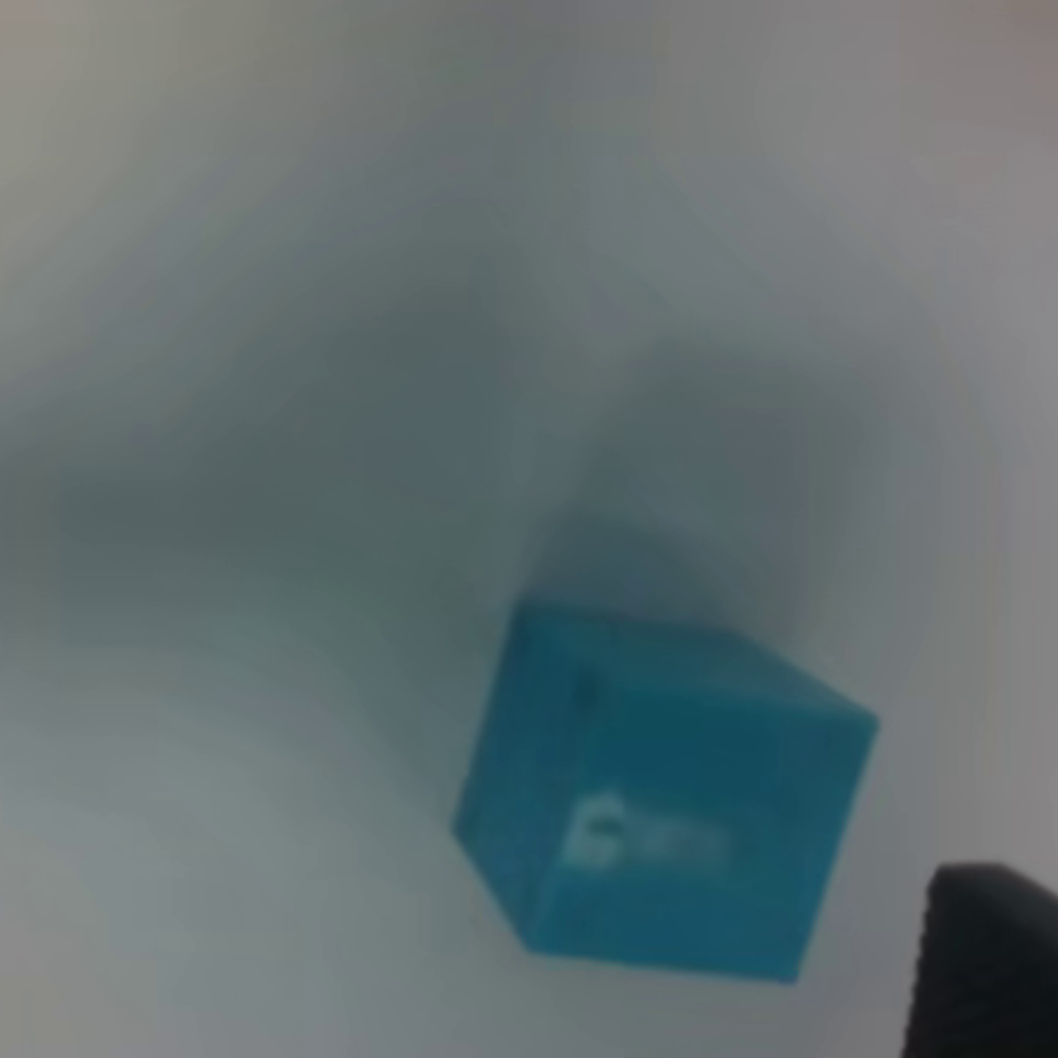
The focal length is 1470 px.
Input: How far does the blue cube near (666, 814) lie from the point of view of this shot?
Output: It's about 19.4 centimetres away.
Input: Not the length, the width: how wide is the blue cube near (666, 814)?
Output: Just about 5.3 centimetres.
